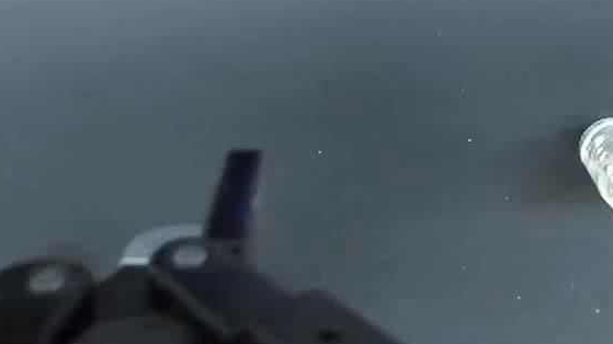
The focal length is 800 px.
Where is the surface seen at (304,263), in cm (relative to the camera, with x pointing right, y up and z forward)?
(-0.1, -7.7, 69.5)

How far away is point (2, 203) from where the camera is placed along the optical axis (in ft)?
2.249

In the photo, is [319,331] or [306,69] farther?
[306,69]

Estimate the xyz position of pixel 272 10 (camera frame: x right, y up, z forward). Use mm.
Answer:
(-26, 124, 610)

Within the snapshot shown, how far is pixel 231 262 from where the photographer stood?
4.63 inches

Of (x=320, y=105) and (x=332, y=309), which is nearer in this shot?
(x=332, y=309)

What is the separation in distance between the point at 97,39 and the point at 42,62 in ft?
0.160

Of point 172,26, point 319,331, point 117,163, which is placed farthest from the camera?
point 117,163

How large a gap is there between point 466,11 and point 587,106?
0.125 m

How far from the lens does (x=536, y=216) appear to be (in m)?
0.668

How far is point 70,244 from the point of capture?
0.698 meters

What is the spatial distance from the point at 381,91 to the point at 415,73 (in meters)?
0.030

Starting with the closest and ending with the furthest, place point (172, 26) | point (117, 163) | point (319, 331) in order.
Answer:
point (319, 331)
point (172, 26)
point (117, 163)

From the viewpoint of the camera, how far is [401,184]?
662mm

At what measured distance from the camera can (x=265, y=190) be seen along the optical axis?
2.195ft

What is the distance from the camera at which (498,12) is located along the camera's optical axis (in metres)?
0.604

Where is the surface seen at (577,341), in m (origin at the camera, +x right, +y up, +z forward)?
(0.237, -0.147, 0.714)

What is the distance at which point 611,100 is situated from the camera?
24.69 inches

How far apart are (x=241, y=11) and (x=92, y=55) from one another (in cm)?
12.4

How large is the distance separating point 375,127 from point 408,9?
10.0cm

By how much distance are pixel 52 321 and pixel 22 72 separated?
1.901 feet

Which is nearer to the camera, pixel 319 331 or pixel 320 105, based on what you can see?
pixel 319 331

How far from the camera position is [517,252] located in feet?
2.237
